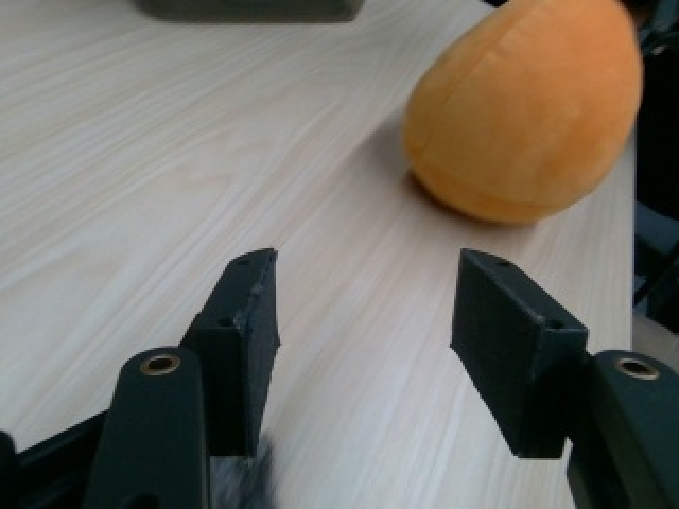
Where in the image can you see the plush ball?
[523,104]

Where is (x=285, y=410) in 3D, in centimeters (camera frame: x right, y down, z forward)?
(-2.1, 6.1, 17.9)

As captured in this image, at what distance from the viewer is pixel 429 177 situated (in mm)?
249

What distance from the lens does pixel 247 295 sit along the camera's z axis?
0.082m

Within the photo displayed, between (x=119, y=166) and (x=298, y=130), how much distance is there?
0.109 meters

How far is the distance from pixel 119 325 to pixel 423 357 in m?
0.131

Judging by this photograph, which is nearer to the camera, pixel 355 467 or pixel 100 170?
pixel 355 467

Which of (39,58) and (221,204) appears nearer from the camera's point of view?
(221,204)

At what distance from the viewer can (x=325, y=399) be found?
186 mm

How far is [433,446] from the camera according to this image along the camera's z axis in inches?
7.38

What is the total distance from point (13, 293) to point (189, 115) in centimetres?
14.1

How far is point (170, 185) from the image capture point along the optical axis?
9.15 inches

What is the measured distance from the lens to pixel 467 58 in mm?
219

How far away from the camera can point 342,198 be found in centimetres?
26.3

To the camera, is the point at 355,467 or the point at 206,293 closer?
the point at 355,467

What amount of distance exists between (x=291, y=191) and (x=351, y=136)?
0.235 ft

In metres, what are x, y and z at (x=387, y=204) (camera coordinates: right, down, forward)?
(0.028, -0.029, 0.271)

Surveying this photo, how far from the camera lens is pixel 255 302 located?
0.081 metres
